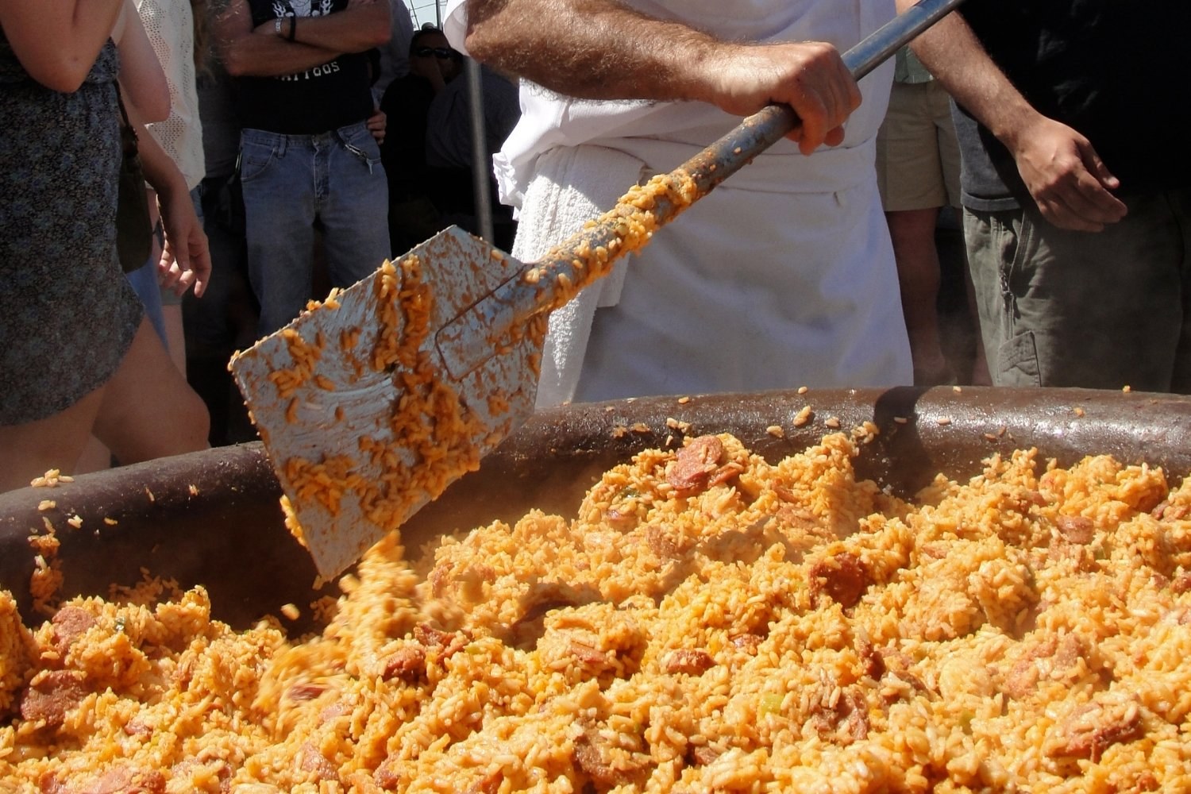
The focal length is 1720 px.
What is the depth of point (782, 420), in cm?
199.6
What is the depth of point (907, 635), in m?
1.803
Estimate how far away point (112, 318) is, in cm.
221.1
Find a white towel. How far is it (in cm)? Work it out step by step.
Location: (553, 229)
Edge pixels: (557, 402), (581, 148)
Size in the image = √((581 − 557)² + (402 − 148)²) = 255 px
Actual size ≈ 32.0 cm
Depth = focal length × actual size / size in the image = 1720 × 32.0 / 255 = 215.8 cm
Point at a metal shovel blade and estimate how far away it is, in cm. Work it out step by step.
Location: (388, 392)
Edge pixels: (293, 513), (502, 254)
Size in the image = √((502 − 293)² + (513 − 254)²) = 333 px
Actual size ≈ 33.9 cm
Depth = focal length × actual size / size in the image = 1720 × 33.9 / 333 = 175.1 cm
